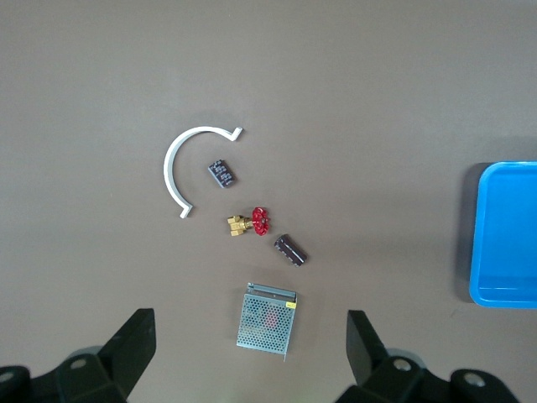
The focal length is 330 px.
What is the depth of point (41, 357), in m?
0.702
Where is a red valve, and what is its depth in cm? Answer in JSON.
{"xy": [260, 216], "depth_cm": 58.1}
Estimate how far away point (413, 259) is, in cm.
61.5
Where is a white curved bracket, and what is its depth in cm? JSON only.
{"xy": [232, 136], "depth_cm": 58.0}
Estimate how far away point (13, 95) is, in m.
0.620
